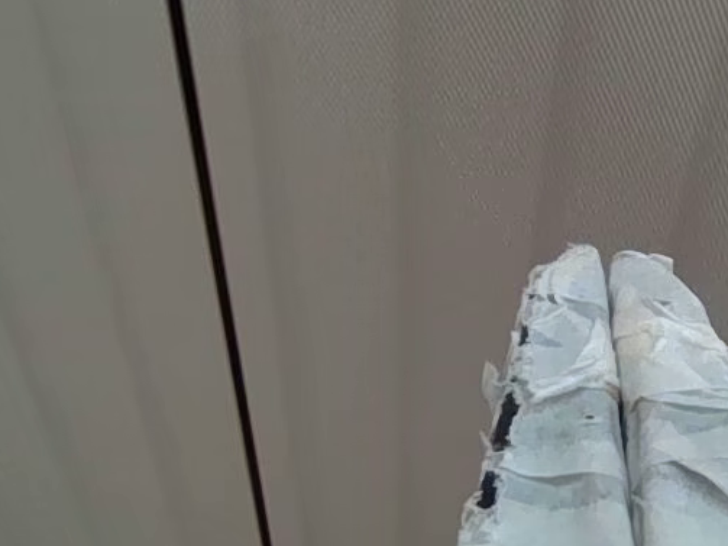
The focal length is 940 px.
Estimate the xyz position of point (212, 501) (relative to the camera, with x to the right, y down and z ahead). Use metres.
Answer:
(-0.064, 0.100, 0.422)

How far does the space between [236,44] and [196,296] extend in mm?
99

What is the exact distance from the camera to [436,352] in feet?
1.106

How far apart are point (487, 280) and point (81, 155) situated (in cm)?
13.1

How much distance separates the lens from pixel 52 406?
393 millimetres

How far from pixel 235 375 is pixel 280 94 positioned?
0.125 metres

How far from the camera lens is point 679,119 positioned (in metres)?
0.260

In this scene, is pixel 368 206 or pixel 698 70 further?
pixel 368 206

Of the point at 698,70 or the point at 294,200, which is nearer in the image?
the point at 698,70

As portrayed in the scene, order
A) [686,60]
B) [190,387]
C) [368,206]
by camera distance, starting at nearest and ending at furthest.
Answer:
[686,60], [368,206], [190,387]

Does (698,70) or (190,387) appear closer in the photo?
(698,70)

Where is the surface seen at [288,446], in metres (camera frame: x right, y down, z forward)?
(-0.029, 0.070, 0.385)

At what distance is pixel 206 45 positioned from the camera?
0.276 meters

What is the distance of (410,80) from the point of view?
27.0cm

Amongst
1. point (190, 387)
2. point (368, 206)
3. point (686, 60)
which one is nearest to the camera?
point (686, 60)

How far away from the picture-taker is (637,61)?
25.1 cm

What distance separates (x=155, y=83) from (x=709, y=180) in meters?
0.163

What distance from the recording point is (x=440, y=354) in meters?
0.338

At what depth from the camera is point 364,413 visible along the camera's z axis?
14.35 inches

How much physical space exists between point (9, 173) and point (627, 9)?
196 millimetres

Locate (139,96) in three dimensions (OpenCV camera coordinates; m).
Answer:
(-0.062, -0.050, 0.291)

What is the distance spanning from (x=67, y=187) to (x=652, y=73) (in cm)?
18.4

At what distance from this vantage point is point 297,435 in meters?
0.380
